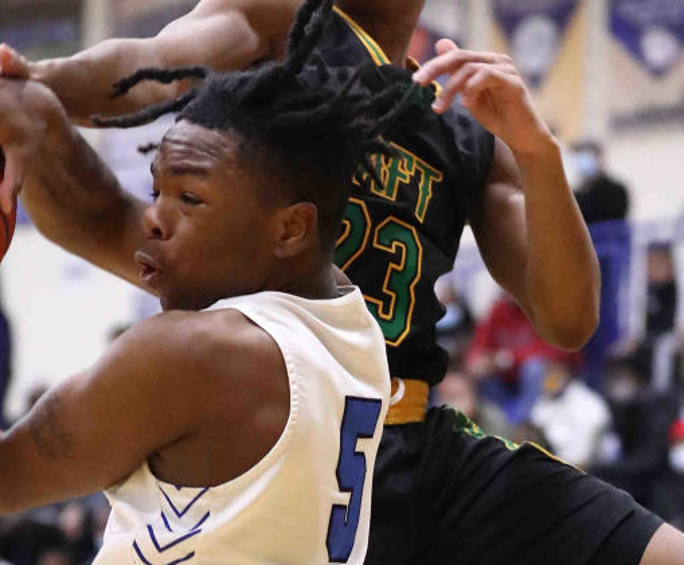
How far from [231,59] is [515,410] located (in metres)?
8.50

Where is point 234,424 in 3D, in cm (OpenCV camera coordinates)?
(-16, 22, 308)

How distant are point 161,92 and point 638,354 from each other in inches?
325

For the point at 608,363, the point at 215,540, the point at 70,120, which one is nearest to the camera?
the point at 215,540

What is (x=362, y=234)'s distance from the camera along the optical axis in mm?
3865

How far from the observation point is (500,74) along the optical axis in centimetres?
364

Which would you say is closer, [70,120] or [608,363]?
[70,120]

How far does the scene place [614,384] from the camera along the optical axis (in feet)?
37.7

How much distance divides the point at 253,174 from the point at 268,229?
9 centimetres

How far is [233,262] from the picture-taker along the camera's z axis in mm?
3236

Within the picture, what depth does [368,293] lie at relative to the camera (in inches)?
152

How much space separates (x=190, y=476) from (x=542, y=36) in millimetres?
13099

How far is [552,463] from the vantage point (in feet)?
12.9

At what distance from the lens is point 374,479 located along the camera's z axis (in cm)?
378

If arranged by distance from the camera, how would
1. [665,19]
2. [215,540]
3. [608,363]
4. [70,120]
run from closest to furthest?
[215,540], [70,120], [608,363], [665,19]

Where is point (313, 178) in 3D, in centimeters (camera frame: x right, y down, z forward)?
(-5, -17, 332)

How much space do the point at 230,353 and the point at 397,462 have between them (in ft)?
2.72

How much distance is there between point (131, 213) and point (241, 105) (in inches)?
26.4

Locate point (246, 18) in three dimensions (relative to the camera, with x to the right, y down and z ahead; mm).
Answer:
(-181, -501, 3840)

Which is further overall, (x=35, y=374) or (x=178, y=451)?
(x=35, y=374)

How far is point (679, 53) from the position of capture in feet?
50.0

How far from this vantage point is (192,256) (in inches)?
127
